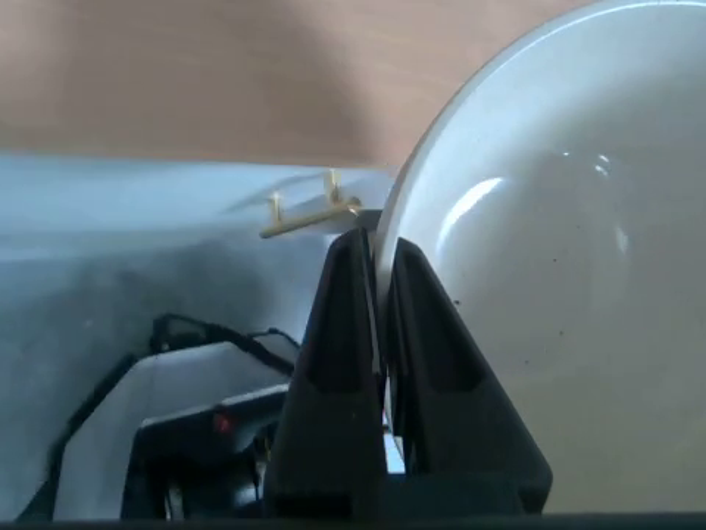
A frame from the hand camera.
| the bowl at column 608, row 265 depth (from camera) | 16.2 centimetres |
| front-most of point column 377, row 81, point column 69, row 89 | point column 69, row 89 |
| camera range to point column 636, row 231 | 16.0 centimetres |
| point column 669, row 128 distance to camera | 14.3 centimetres |
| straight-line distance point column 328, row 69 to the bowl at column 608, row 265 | 13.5 centimetres |
